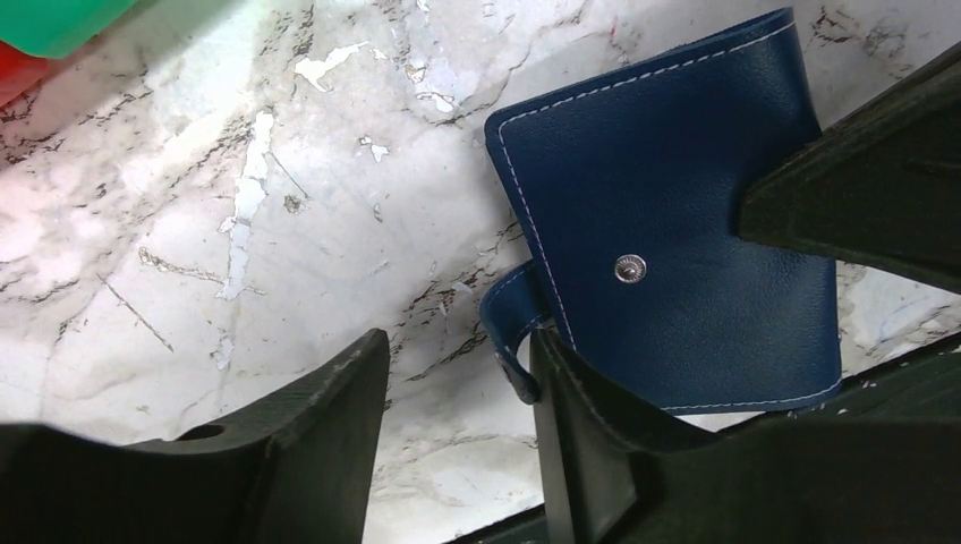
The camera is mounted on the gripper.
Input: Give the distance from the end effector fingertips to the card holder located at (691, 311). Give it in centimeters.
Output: 6.7cm.
